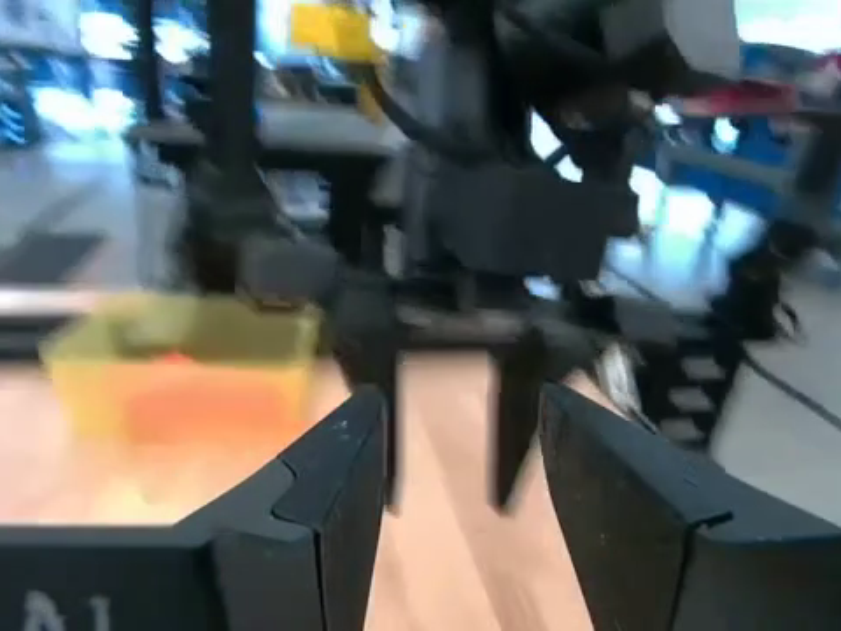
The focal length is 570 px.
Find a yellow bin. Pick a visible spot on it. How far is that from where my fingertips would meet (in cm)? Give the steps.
Where the fingertips would meet: at (460, 421), depth ≈ 11.0 cm
Yellow bin: at (179, 368), depth ≈ 40.1 cm
Forward = object depth − fingertip depth = 40.1 − 11.0 = 29.1 cm
Right of the fingertips ≈ -17.2 cm
Down from the fingertips ≈ 1.4 cm
Total distance = √(forward² + right² + down²) = √(29.1² + (-17.2)² + 1.4²) = 33.8 cm
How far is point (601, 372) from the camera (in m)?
0.555
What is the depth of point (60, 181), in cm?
454.1
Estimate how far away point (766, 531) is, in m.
0.056
